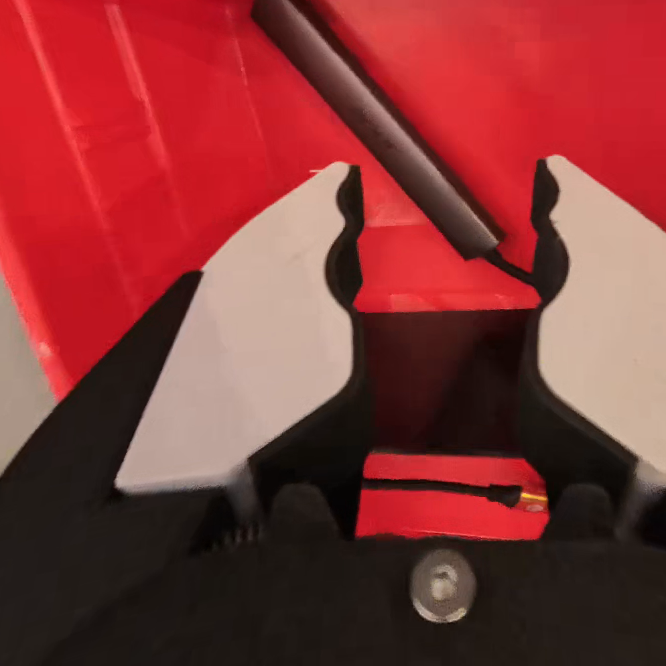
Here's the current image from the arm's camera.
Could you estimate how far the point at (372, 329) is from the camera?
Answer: around 21.4 cm
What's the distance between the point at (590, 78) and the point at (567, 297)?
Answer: around 11.8 cm
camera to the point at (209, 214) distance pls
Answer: around 20.0 cm
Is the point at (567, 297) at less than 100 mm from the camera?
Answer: yes
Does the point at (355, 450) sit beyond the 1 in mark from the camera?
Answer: yes
